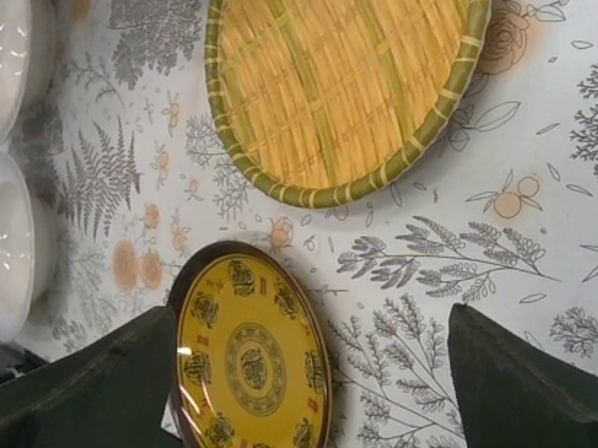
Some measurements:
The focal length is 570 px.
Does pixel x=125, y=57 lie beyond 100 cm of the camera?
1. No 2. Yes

1

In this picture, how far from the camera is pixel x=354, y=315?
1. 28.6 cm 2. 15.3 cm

1

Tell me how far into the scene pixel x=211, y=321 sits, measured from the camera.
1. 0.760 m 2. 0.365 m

2

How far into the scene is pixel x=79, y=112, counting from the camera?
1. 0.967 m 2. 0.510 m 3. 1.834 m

2

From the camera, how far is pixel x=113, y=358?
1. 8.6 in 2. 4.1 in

2

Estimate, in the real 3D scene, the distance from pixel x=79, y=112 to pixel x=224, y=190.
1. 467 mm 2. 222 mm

2

